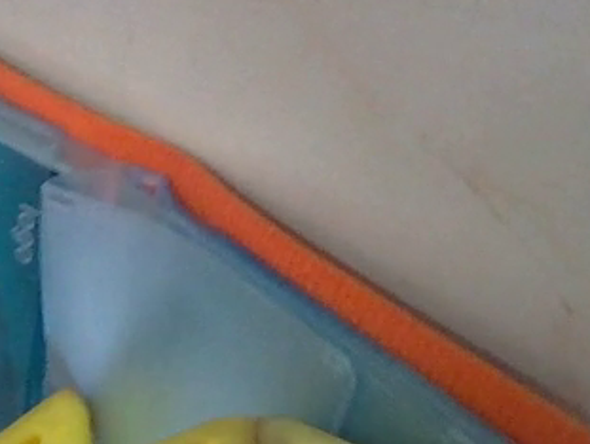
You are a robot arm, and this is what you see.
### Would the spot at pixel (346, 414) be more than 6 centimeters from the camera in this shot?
Yes.

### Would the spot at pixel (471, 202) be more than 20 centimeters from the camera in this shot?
No.

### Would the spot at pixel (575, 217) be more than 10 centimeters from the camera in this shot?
No.

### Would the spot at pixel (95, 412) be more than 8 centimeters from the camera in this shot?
Yes.

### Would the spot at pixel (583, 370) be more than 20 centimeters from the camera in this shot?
No.

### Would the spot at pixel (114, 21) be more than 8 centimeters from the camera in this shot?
Yes.

